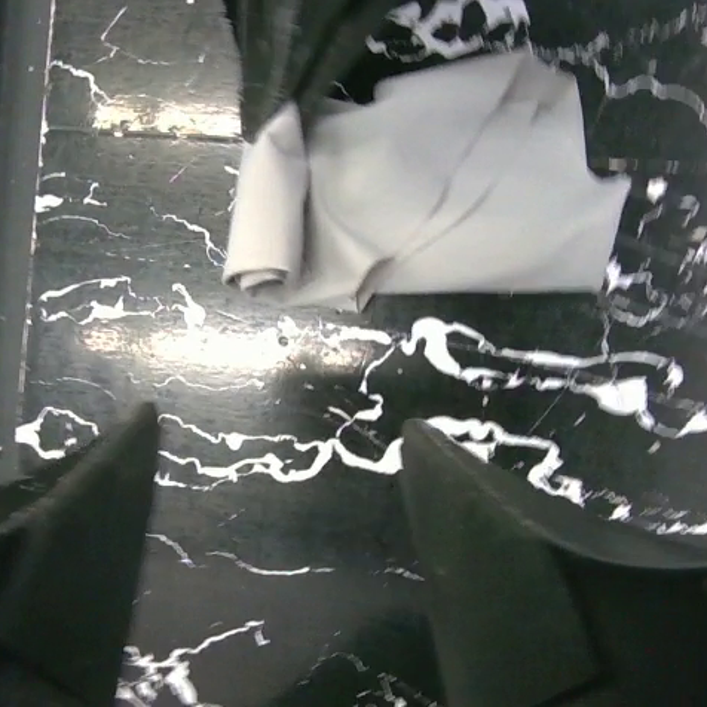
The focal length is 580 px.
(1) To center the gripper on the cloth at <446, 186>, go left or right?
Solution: Confirmed: right.
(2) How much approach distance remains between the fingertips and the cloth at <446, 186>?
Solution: Estimated 115 millimetres.
